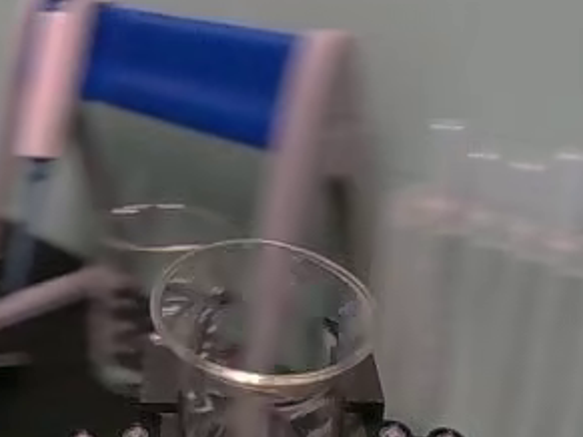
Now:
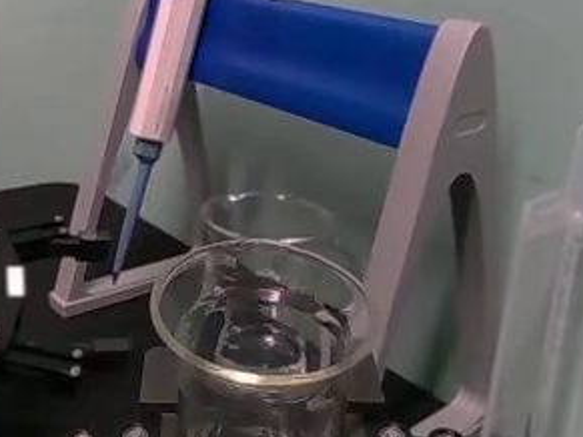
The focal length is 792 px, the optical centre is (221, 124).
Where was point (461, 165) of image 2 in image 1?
[337, 165]
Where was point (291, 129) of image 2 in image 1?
[183, 140]
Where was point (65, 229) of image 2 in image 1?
out of view
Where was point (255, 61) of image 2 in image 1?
[141, 76]
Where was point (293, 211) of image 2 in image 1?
[187, 219]
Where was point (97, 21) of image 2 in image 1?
out of view
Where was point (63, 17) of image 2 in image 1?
out of view
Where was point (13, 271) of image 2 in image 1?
out of view
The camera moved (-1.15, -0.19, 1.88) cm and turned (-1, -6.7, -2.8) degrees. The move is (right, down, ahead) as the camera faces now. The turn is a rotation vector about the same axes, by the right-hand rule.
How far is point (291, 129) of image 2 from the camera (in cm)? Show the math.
In image 1: (183, 140)
Lens distortion: small
With the camera's turn undone = (183, 140) rotated by (1, 6.7, 2.8) degrees = (275, 127)
Shift in x = 275 − 291 = -16 px
Pixels from centre = 275 − 221 = 54 px
Depth = (focal length × move right − pixels from centre × move ahead) ÷ shift = (792 × (-1.15) − 54 × 1.88) ÷ (-16) = (-910.8 − 101.52) ÷ (-16) = -1012.32 ÷ (-16) = 63.3 cm
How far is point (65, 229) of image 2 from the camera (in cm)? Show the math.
In image 1: out of view, so can't triangulate
Depth ≈ 44.6 cm
